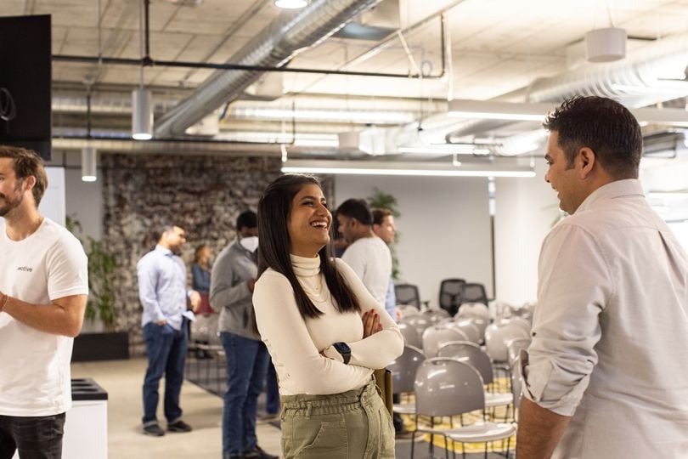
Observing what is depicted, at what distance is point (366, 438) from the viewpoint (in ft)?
8.60

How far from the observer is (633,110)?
8375 mm

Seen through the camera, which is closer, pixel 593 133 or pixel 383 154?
pixel 593 133

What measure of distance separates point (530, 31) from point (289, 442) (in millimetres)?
8375

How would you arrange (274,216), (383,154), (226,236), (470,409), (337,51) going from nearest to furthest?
(274,216)
(470,409)
(337,51)
(383,154)
(226,236)

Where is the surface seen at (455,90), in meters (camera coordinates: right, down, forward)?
(1.69, -2.10, 13.70)

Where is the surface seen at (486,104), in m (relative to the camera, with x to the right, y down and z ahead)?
(1.18, -1.04, 7.52)

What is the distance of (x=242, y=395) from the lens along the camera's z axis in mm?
6301

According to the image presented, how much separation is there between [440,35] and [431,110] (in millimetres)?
4185

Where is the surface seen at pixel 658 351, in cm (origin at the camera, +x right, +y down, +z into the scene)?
(65, 25, 187)

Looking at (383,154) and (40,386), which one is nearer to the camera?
(40,386)

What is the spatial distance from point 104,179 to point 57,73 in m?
4.09

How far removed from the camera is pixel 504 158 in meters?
17.7

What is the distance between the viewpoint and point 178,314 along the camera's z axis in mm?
8094

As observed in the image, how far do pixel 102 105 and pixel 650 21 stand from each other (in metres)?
7.26

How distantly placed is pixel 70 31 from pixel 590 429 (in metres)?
9.18

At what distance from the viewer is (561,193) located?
6.67ft

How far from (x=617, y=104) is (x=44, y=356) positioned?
6.81 feet

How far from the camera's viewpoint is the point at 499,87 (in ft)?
44.4

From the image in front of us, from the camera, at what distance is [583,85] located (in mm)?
9375

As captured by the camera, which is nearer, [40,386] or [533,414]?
[533,414]

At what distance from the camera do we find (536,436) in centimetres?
187

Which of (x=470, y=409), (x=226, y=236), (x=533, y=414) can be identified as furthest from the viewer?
(x=226, y=236)
